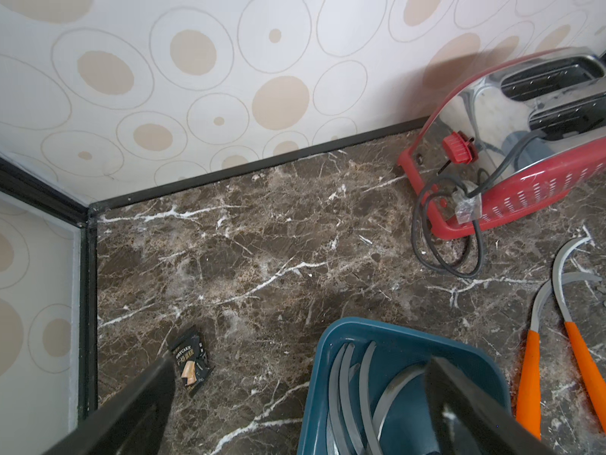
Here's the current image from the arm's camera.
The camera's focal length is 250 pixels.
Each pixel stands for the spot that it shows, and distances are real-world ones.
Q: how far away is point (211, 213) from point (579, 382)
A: Roughly 64.9 centimeters.
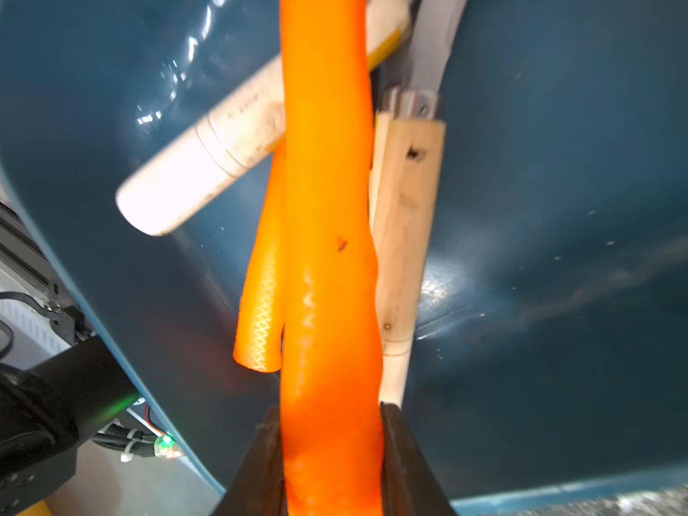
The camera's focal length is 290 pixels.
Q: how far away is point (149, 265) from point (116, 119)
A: Roughly 8.1 centimeters.
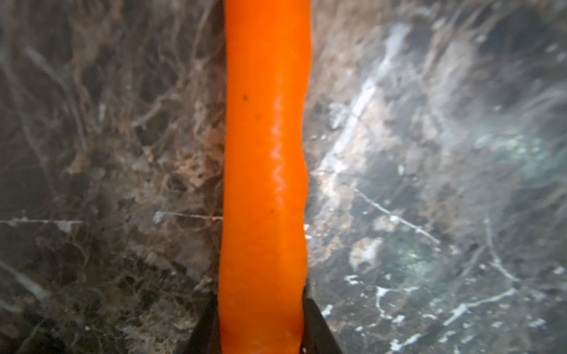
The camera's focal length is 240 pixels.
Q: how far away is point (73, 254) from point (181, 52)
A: Roughly 7.6 centimeters.
